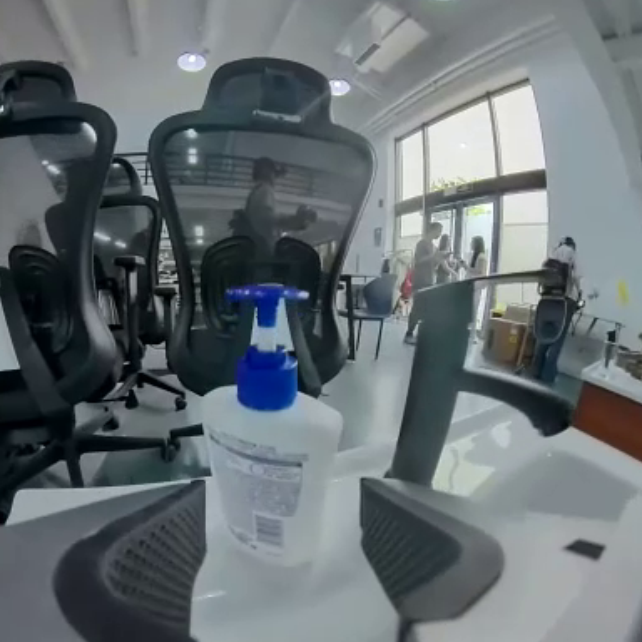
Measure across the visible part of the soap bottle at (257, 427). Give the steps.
Actual size ≈ 6.6 cm
Opposite edges: (206, 436), (340, 415)
Size in the image = √((340 − 206)² + (436 − 415)²) = 136 px
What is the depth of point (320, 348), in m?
0.66
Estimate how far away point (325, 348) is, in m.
0.67
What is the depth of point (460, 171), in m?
3.40
